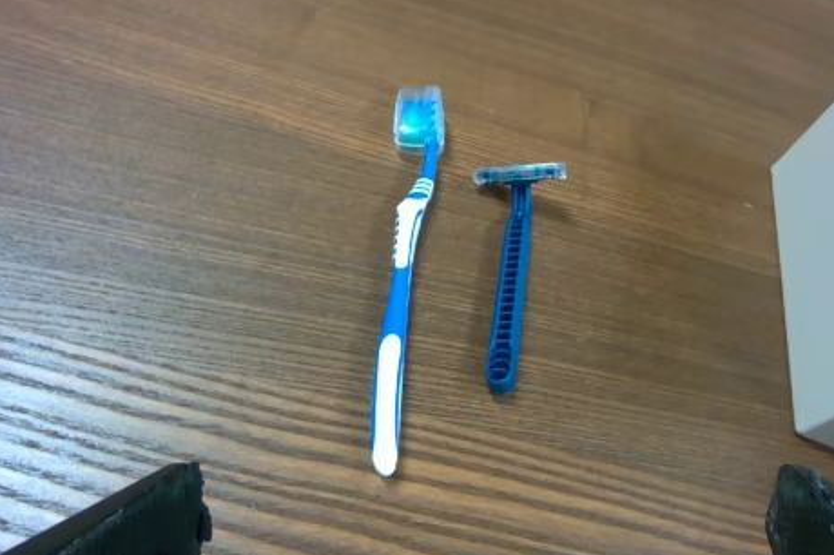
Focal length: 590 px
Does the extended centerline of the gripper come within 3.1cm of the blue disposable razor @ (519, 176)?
yes
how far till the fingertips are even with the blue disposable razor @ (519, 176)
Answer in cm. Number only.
20.0
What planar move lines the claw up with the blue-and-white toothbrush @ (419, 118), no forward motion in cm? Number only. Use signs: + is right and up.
(-3.4, +2.0)
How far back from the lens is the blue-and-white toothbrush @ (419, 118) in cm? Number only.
28.2
